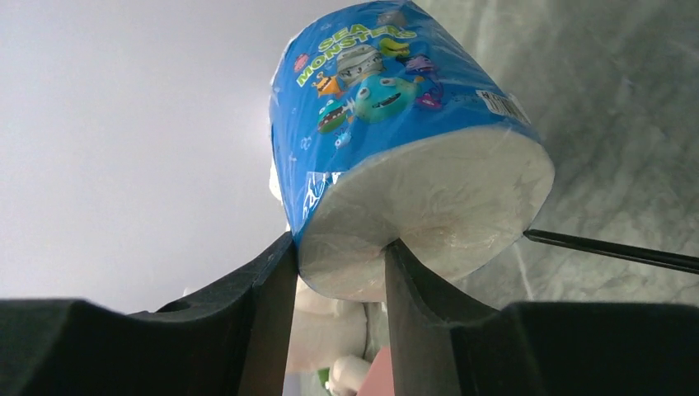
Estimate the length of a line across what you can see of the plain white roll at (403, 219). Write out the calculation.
Real span ~ 10.0 cm
Edges: (299, 249), (553, 177)
Span in the image = sqrt((553 - 299)**2 + (249 - 177)**2) = 264 px
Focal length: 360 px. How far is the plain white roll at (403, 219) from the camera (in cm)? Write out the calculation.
Distance = focal length * real span / span in the image = 360 * 10.0 / 264 = 13.6 cm
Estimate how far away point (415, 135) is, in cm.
10.7
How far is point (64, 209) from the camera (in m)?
0.557
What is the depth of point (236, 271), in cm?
10.1
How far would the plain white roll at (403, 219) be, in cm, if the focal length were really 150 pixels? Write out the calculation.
Distance = focal length * real span / span in the image = 150 * 10.0 / 264 = 5.7 cm
